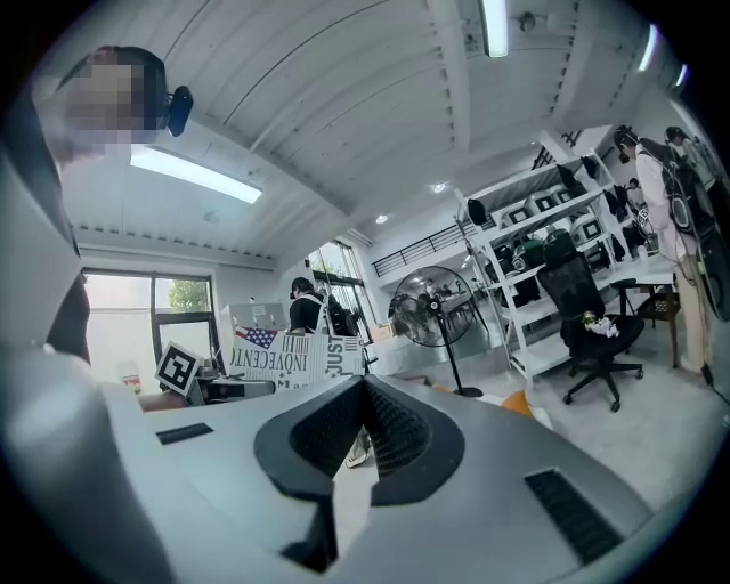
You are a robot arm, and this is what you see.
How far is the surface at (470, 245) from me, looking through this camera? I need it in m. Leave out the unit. 1.87
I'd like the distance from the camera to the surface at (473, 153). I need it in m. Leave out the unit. 1.80
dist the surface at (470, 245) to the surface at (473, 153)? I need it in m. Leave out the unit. 1.41
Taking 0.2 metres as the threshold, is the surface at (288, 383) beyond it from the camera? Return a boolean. true
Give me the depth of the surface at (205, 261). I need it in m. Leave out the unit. 2.24
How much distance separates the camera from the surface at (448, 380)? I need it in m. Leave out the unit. 1.94
